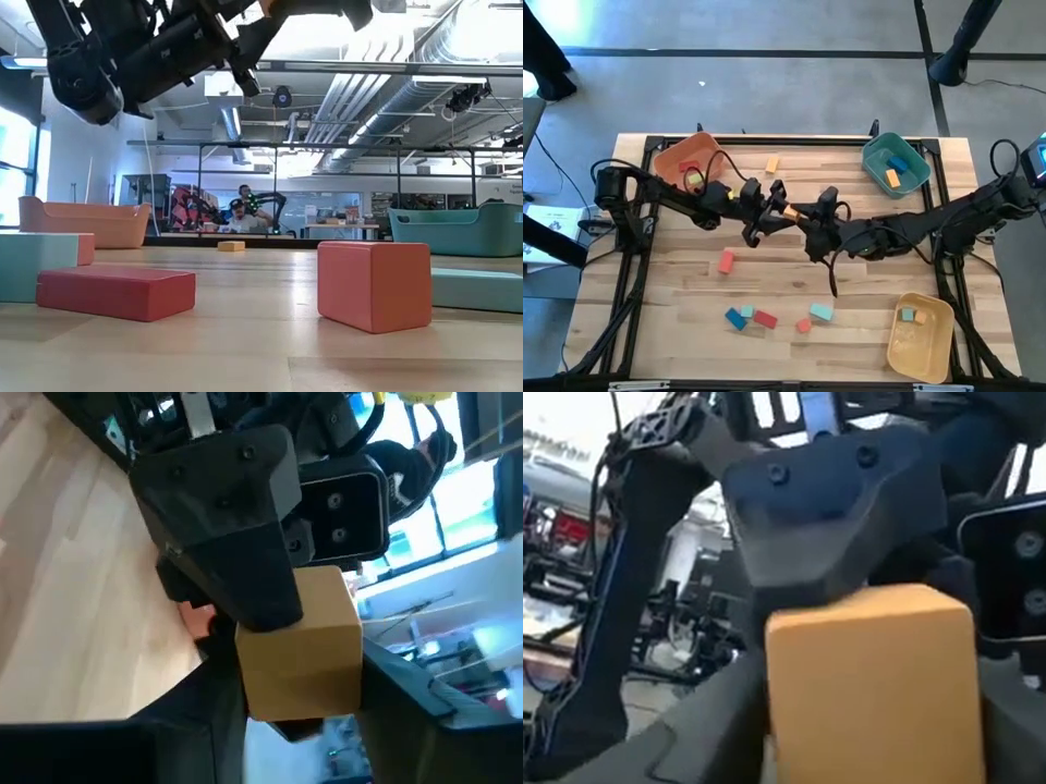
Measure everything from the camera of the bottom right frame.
> From the camera, how far is the spot at (670, 628)?
Roughly 2474 mm.
> What's the distance to the cube near (874, 697) from the camera position?
It's roughly 83 mm from the lens.
> The spot at (629, 595) — depth?
Looks like 498 mm.
> Find the depth of the spot at (647, 445).
I'd estimate 459 mm.
> What depth would a depth sensor at the camera report for the spot at (837, 527)?
The depth is 123 mm.
> Not the pixel distance, the real one: how far is the spot at (779, 456) from the cube near (874, 697)?
Roughly 80 mm.
